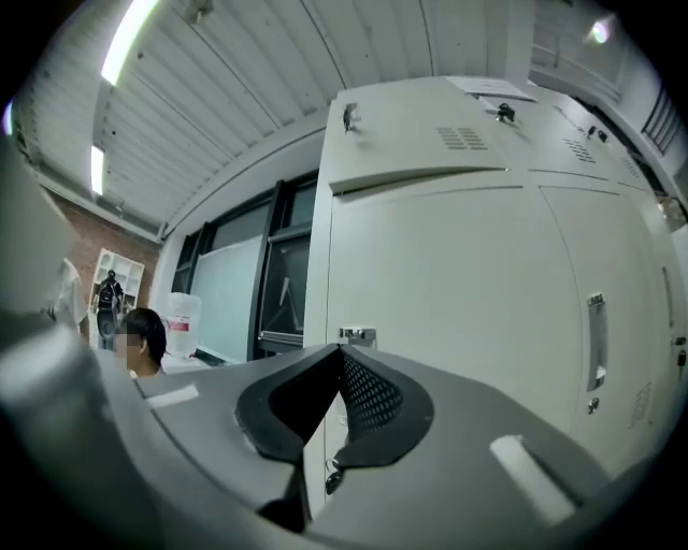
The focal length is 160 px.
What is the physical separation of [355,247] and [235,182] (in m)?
2.051

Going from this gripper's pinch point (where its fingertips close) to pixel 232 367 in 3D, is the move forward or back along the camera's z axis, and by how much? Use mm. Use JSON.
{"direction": "back", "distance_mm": 46}

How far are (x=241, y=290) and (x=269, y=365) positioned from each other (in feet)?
5.497

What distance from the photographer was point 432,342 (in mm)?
134

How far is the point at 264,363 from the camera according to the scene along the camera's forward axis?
70mm

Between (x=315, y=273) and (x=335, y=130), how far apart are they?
30.5 centimetres

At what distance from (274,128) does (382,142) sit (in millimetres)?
1743

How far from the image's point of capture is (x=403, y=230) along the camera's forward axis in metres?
0.175

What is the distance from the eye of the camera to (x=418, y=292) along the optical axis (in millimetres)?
152

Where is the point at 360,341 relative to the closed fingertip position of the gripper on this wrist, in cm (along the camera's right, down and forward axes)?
(2.3, 1.7, 4.8)

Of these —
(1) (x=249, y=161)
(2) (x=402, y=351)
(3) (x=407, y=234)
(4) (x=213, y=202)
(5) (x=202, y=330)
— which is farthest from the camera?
(4) (x=213, y=202)

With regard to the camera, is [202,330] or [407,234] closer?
[407,234]

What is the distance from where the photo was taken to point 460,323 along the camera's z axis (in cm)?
12.9

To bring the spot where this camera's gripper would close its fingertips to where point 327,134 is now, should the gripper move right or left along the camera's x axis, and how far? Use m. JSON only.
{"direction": "left", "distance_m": 0.030}

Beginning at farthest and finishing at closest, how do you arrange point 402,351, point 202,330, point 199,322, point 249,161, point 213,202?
point 213,202 > point 202,330 > point 249,161 > point 199,322 > point 402,351

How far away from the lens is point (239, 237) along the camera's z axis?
69.56 inches

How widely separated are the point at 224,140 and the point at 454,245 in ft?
7.387

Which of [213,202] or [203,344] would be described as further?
[213,202]

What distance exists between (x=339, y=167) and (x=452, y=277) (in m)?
0.214

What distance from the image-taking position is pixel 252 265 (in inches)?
57.42

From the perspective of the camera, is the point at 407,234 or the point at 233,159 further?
the point at 233,159

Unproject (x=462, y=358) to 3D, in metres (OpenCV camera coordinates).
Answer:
(0.109, 0.080, 0.119)

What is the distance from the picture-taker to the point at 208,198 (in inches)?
65.91

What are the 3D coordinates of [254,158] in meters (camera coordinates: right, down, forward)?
(-0.931, -1.164, 1.356)

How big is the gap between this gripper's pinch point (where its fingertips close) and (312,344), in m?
0.082

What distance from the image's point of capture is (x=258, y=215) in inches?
68.11

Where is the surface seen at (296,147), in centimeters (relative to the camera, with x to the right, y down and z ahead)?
(-42.3, -108.5, 119.8)
